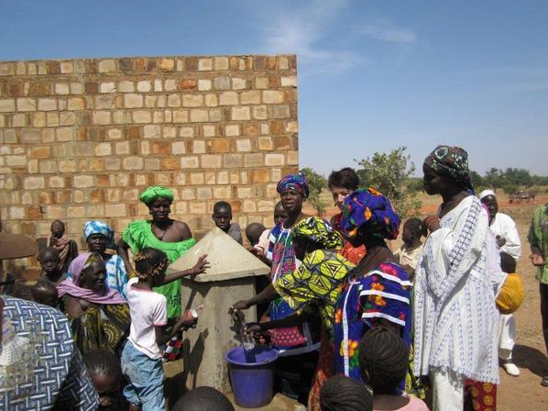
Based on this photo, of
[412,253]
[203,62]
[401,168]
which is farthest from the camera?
[401,168]

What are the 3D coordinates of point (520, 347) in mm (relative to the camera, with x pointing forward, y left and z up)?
(6012, -3306, -1895)

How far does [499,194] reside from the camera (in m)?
45.0

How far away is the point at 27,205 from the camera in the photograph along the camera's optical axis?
6.96 m

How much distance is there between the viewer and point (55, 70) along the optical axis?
6884mm

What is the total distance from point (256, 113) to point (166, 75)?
1.47 meters

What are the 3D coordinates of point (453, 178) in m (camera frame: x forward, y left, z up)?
(2.49, -0.99, 0.15)

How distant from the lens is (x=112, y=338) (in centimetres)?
340

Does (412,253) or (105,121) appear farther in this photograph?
(105,121)

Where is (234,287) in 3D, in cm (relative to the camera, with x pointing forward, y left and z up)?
(304, 27, -55)

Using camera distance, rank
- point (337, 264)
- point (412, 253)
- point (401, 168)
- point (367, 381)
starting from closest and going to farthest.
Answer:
point (367, 381) < point (337, 264) < point (412, 253) < point (401, 168)

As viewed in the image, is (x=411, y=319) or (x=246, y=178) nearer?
(x=411, y=319)

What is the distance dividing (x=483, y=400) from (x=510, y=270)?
1459mm

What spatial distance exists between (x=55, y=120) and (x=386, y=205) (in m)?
6.12

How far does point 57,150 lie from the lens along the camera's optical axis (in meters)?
6.94

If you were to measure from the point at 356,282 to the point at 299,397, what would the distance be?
49.7 inches

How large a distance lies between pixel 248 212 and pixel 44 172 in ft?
10.4

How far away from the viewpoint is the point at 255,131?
698 centimetres

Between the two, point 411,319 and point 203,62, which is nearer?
point 411,319

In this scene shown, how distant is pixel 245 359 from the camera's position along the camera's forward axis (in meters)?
2.84

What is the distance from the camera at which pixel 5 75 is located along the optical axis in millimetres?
6878

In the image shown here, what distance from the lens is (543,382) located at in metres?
4.78

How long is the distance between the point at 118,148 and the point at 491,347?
5.99 m
